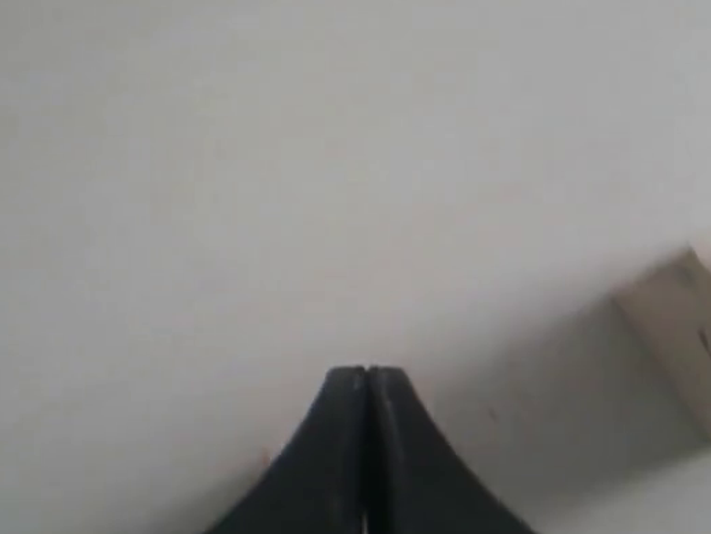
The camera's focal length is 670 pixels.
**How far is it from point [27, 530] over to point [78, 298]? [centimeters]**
9.6 cm

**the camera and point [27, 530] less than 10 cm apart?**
No

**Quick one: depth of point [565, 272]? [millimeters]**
306 mm

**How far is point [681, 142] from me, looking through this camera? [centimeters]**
32.3 cm

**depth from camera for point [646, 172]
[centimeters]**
31.9 cm

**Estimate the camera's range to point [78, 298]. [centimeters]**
30.8 cm

